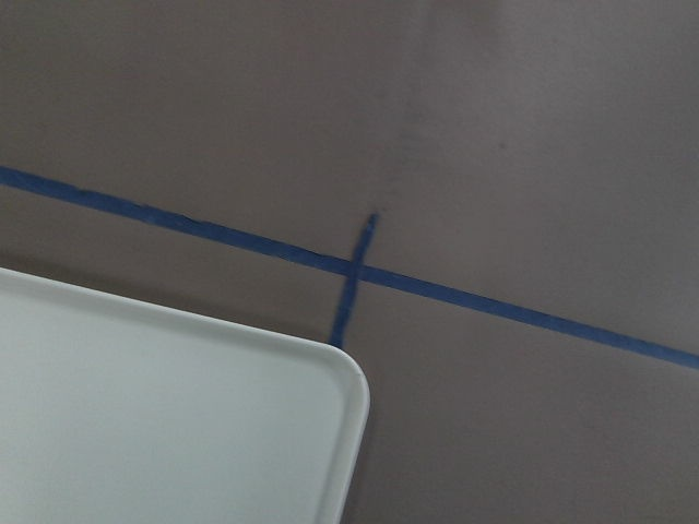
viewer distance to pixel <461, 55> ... 13.7in
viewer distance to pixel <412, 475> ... 12.4in
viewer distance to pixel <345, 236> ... 12.5in
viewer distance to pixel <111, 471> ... 10.8in
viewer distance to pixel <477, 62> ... 13.8in
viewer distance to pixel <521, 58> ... 14.1in
